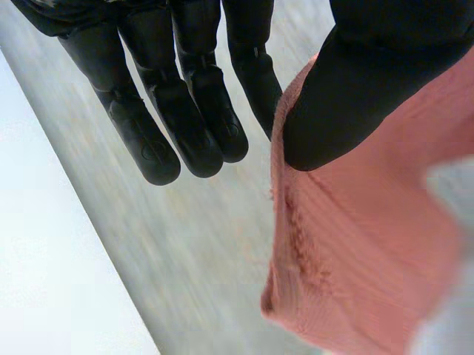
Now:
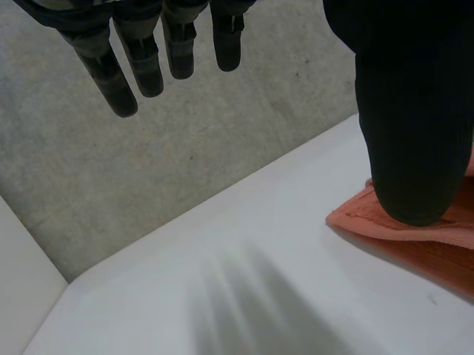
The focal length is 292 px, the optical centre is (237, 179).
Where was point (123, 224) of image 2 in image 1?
out of view
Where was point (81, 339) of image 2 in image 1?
out of view
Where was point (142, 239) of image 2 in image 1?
out of view
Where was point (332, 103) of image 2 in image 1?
out of view
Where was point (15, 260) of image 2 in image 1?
out of view
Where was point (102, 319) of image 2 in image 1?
out of view
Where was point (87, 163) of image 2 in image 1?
[226, 295]
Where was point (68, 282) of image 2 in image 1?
out of view
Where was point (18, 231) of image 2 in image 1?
out of view
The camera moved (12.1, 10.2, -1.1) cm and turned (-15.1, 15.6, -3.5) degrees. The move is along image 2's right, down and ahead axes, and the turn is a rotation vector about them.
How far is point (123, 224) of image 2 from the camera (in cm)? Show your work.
Match in image 1: out of view, so can't triangulate
Estimated depth ≈ 63.1 cm
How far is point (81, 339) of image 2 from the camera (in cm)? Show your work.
Match in image 1: out of view, so can't triangulate
Estimated depth ≈ 34.5 cm
